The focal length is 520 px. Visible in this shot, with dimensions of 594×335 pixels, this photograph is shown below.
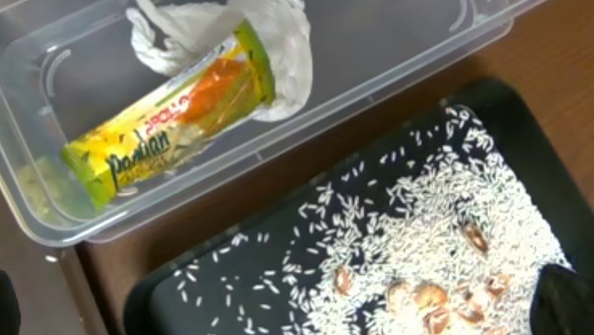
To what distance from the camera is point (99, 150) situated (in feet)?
0.99

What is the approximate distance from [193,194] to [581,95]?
11.11 inches

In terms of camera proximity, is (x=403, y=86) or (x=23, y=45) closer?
(x=23, y=45)

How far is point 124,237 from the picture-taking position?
12.68 inches

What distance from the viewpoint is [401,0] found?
36.4 cm

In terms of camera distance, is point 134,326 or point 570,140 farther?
point 570,140

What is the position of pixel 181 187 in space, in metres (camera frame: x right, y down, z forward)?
(-0.068, 0.011, 0.304)

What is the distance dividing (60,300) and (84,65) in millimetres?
145

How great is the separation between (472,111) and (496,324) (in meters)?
0.14

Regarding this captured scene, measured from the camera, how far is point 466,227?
0.35 metres

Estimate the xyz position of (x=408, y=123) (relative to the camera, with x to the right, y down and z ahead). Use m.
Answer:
(0.074, -0.030, 0.355)

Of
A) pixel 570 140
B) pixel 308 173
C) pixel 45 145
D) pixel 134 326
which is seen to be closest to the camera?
pixel 45 145

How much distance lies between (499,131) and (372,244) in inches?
4.61

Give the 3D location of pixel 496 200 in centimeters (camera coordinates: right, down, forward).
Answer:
(13.2, 2.1, 36.0)

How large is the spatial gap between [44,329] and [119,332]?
0.04 metres

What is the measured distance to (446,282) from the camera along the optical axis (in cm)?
34.9

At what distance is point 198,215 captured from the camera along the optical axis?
1.088ft

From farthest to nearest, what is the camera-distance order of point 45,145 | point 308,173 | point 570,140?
point 570,140, point 308,173, point 45,145

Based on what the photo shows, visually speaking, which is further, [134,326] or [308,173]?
[308,173]

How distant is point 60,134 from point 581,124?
1.162ft

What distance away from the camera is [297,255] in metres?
0.34

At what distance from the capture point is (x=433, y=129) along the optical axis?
357 millimetres

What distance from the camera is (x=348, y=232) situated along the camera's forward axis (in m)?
0.34
